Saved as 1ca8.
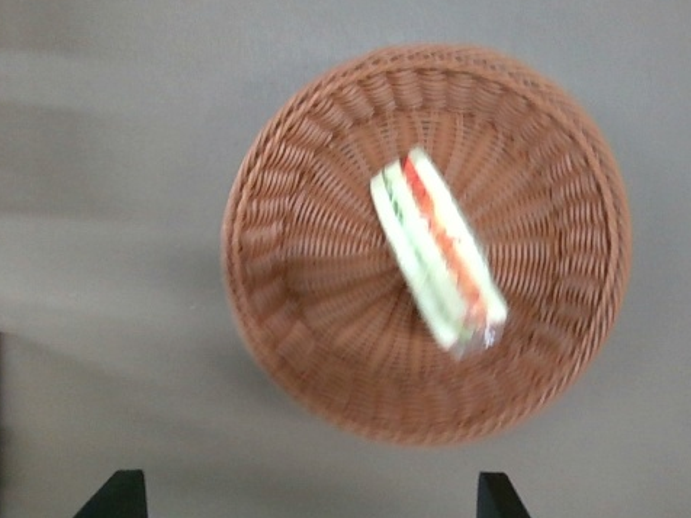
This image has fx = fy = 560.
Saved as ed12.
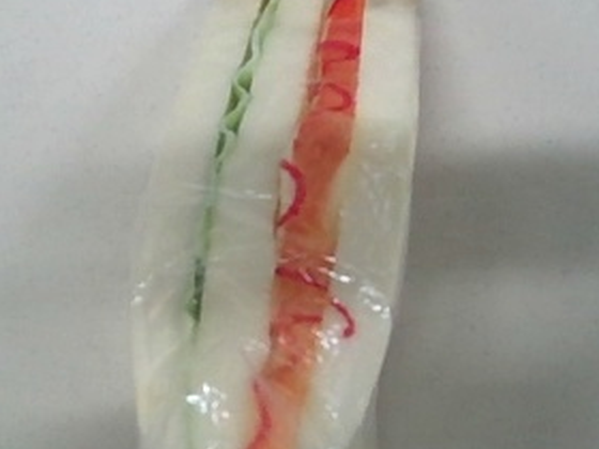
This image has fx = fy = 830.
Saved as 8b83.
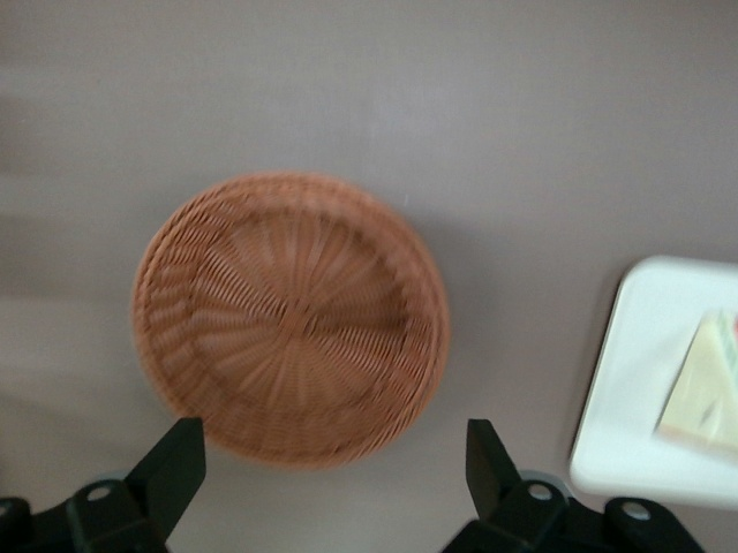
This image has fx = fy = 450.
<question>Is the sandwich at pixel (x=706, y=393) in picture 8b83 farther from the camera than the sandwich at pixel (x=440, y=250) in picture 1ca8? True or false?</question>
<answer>true</answer>
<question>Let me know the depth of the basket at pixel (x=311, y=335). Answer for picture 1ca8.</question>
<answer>464mm</answer>
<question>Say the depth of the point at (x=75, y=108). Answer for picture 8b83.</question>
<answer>412mm</answer>
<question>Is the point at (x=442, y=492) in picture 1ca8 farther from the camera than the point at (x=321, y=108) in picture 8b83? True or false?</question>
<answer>true</answer>
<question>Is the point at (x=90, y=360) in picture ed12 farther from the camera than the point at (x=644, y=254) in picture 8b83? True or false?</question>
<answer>false</answer>
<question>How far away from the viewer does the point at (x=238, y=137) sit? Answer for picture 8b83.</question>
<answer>418mm</answer>
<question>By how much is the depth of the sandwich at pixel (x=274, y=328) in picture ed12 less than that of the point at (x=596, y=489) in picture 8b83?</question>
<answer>390mm</answer>
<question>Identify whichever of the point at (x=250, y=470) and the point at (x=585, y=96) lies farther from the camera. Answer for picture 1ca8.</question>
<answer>the point at (x=250, y=470)</answer>
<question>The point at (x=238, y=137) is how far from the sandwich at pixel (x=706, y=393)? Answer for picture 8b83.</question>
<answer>555mm</answer>
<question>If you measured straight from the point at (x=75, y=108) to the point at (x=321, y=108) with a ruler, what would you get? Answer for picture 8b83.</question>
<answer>228mm</answer>
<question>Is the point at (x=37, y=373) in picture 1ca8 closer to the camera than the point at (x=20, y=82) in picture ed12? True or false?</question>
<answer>false</answer>
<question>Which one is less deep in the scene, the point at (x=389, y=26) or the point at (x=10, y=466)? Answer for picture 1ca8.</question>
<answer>the point at (x=389, y=26)</answer>
